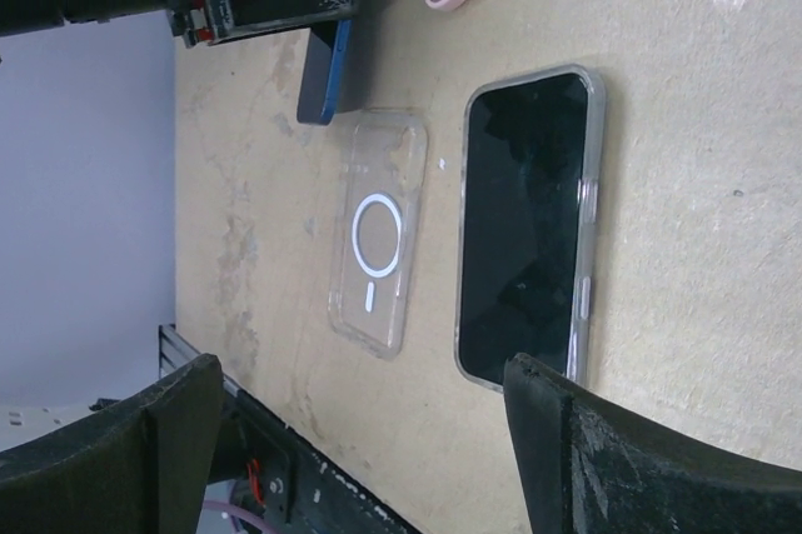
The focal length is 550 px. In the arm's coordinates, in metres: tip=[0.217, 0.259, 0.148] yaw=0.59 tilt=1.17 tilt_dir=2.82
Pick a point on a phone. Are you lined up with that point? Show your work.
Phone: at (533, 113)
Going straight down, the gripper lands at: (632, 329)
Offset right in the picture ≈ -0.041 m
Offset up in the picture ≈ 0.095 m
Picture right, in the arm's axes = (cos(yaw), sin(yaw)) = (cos(0.59), sin(0.59)) = (0.831, 0.556)
Picture up, in the arm's axes = (-sin(yaw), cos(yaw)) = (-0.556, 0.831)
Move = offset right × picture right + offset up × picture up = -0.041 × (0.831, 0.556) + 0.095 × (-0.556, 0.831) = (-0.087, 0.056) m
Target = tip + move = (0.217, 0.259) + (-0.087, 0.056) = (0.130, 0.315) m
Distance to move = √((-0.087)² + 0.056²) = 0.103 m
Lined up (within 0.02 m)? 0.103 ≥ 0.02, so no
